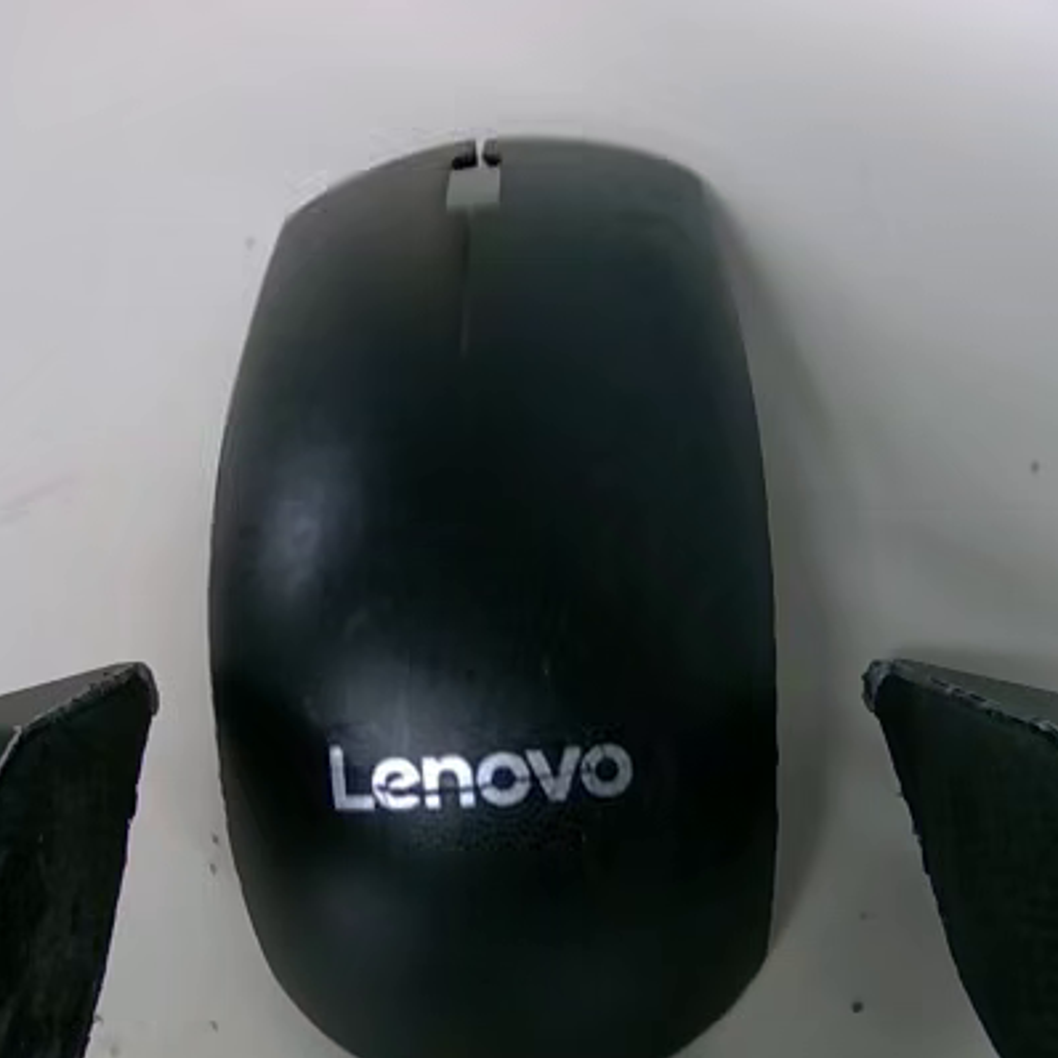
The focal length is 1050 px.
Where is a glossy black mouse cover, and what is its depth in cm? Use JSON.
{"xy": [493, 564], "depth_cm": 9.2}
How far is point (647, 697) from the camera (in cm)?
8.8
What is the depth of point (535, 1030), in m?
0.09
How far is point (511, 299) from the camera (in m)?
0.10
